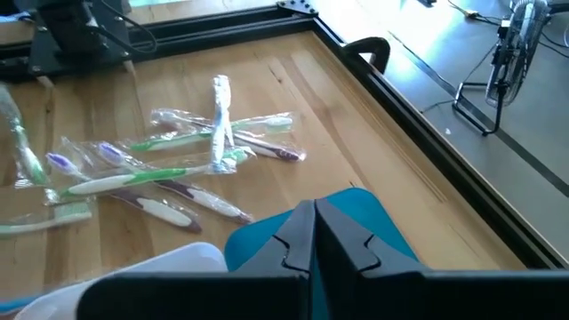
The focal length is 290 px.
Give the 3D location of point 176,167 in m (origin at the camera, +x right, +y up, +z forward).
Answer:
(-0.123, -0.008, 0.309)

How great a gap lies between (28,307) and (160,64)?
358mm

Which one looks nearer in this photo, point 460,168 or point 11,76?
point 460,168

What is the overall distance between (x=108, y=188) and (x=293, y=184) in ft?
0.618

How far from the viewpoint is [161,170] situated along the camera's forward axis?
0.991 ft

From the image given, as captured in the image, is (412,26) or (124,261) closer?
(124,261)

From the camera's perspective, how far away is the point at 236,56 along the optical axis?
464mm

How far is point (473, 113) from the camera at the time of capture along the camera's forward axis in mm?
1743

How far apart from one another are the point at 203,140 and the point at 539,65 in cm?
277.4

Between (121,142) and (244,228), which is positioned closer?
(244,228)

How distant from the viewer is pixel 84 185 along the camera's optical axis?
0.930 ft

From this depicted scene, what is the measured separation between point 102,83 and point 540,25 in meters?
1.943

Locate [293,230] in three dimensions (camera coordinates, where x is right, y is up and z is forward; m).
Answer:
(0.001, -0.019, 0.077)

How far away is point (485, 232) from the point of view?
291mm

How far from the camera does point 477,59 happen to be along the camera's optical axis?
7.189 ft

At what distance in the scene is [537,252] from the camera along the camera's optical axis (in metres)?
0.262

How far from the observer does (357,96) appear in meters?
0.416
